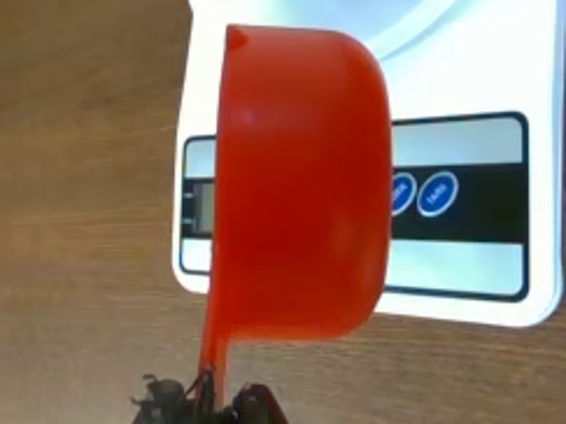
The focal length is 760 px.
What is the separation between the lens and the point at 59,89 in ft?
1.352

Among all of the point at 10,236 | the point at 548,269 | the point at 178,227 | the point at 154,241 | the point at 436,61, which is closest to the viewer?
the point at 548,269

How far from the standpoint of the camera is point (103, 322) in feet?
1.168

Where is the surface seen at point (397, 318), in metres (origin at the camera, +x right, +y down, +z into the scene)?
(0.038, 0.036, 0.267)

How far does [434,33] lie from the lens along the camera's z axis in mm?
246

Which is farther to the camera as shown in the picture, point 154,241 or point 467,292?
point 154,241

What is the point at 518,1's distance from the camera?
0.232 metres

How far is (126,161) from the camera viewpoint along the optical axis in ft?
1.200

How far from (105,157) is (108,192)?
0.063ft

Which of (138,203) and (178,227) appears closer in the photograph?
(178,227)

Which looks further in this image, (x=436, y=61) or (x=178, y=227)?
(x=178, y=227)

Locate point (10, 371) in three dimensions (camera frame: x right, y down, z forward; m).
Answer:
(-0.143, 0.083, 0.394)

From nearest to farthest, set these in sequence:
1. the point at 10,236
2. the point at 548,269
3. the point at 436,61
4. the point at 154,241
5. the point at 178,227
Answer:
the point at 548,269 → the point at 436,61 → the point at 178,227 → the point at 154,241 → the point at 10,236

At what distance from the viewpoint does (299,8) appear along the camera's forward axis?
264 mm

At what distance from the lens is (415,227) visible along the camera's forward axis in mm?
247

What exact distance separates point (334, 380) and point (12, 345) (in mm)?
201

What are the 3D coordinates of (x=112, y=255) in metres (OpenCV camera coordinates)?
(-0.082, 0.020, 0.361)

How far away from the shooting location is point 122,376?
0.343 m

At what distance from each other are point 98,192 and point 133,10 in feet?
0.318

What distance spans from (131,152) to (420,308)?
17.8cm

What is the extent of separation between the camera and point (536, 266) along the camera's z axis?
22.4 cm

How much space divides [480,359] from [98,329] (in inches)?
7.32

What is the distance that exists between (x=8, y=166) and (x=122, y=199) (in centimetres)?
10.7
